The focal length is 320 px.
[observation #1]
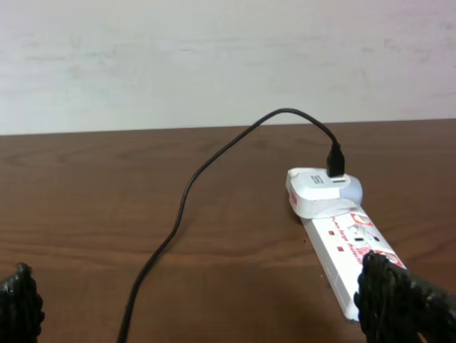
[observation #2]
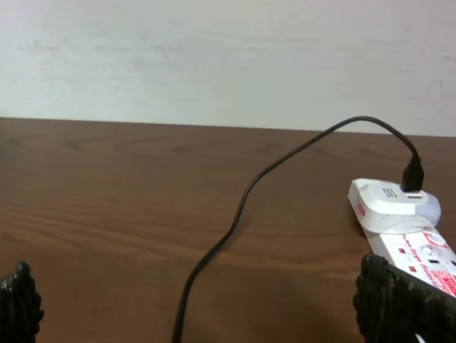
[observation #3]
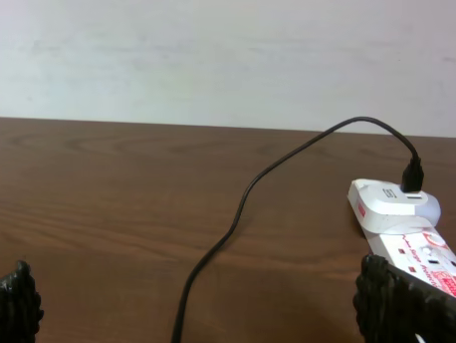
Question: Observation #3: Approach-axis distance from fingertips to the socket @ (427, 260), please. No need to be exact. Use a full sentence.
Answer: The fingertips would draw level with the socket @ (427, 260) after a forward move of 156 mm.

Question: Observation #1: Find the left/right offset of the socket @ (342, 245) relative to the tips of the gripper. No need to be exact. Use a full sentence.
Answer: Seen from the wrist camera, the socket @ (342, 245) is offset from the fingertips by 140 mm to the right.

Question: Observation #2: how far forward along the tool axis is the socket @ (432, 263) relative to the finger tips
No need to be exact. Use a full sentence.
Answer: Only counting the approach direction, the socket @ (432, 263) is forward of the fingertip plane by 154 mm.

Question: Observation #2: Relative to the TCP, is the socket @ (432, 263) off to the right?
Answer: yes

